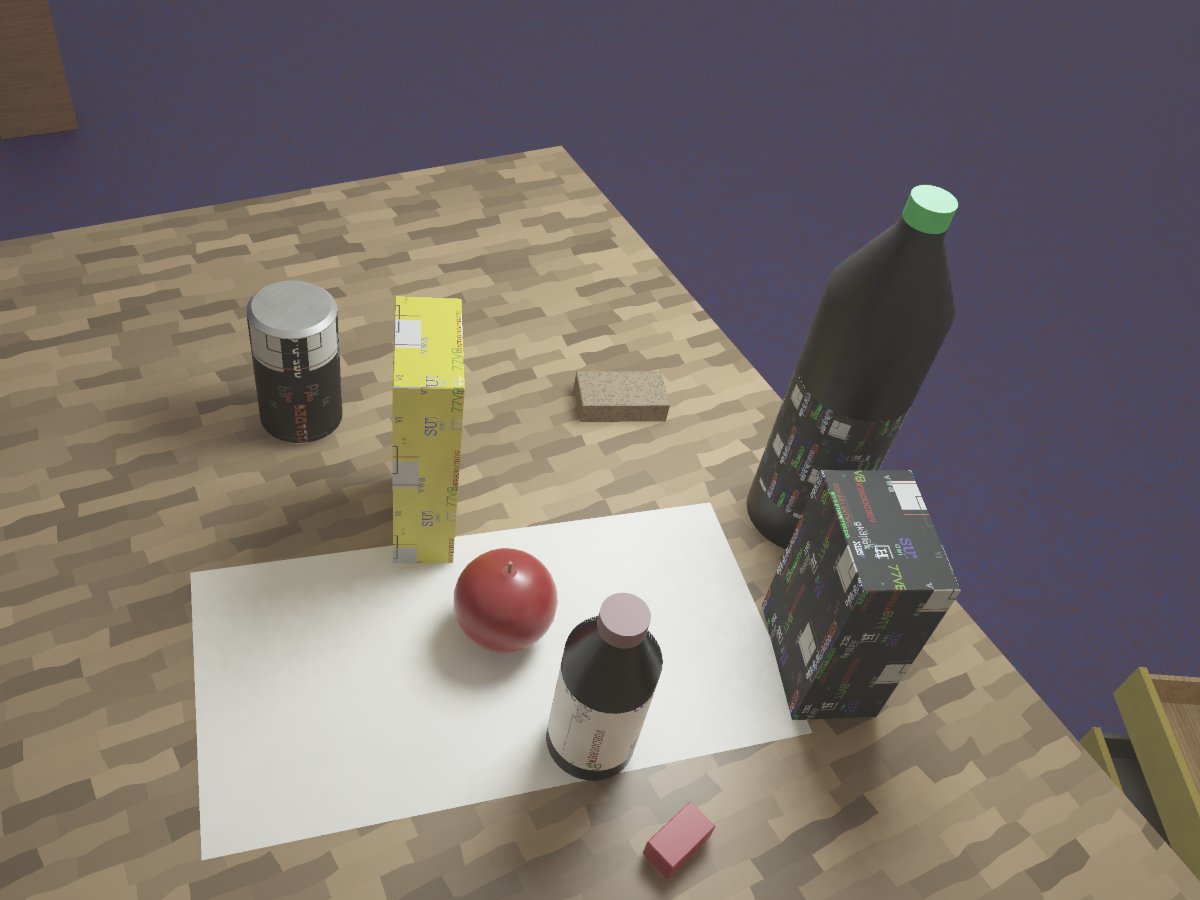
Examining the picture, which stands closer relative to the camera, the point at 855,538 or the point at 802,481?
the point at 855,538

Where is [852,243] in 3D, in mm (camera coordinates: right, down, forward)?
(651, -533, 2732)

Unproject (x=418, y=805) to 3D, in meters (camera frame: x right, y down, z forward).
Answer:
(-0.115, 0.226, 0.673)

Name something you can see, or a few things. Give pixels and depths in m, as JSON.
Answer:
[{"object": "block", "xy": [678, 840], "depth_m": 0.663}, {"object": "box", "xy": [856, 593], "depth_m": 0.647}]

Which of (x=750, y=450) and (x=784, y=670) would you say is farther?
(x=750, y=450)

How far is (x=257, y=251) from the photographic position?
40.17 inches

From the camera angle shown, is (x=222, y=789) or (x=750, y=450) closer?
(x=222, y=789)

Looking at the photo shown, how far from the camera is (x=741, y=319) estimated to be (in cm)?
245.5

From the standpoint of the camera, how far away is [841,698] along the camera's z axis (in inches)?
29.01

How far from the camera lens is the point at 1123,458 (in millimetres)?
2315

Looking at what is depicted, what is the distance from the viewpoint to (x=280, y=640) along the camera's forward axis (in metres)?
0.739

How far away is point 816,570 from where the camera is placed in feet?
2.330

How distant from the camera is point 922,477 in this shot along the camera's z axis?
2.187 metres

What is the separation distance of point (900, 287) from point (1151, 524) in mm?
1797

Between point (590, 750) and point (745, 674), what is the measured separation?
0.507ft

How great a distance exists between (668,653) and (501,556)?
0.147m

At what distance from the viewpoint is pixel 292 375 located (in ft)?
2.633

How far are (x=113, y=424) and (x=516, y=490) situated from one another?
1.073ft
